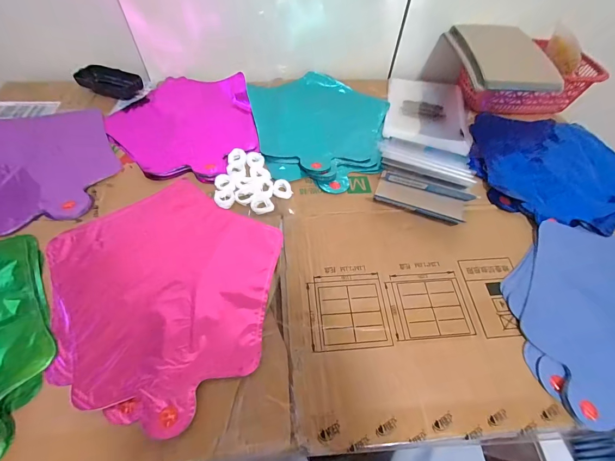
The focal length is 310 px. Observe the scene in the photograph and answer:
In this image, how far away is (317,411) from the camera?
0.28 meters

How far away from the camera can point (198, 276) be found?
341 millimetres

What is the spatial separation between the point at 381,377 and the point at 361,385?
21mm

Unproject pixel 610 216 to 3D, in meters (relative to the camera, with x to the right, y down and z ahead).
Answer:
(0.409, -0.019, 0.421)

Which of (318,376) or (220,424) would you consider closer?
(220,424)

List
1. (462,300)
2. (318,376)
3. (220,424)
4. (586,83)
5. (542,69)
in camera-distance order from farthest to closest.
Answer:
(586,83) > (542,69) > (462,300) > (318,376) > (220,424)

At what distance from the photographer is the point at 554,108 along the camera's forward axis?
55.9 centimetres

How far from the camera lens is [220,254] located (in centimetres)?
35.8

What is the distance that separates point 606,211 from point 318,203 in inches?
15.60

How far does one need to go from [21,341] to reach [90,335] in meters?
0.06

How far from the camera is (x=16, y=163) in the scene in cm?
44.0

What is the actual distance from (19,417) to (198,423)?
153 millimetres

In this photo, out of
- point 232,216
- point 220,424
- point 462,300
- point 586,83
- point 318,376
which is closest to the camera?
point 220,424

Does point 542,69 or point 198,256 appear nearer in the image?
point 198,256

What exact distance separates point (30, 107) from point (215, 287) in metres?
0.50

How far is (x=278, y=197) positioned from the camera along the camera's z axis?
0.41m

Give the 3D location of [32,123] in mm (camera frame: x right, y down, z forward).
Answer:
(-445, -173, 505)

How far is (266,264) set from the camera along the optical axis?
354mm

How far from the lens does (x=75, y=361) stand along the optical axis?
29.3 cm

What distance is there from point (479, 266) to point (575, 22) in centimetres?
48.4

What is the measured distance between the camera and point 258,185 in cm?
41.9

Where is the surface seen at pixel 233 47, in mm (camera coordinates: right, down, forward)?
(-132, -326, 554)

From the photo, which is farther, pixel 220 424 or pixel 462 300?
pixel 462 300
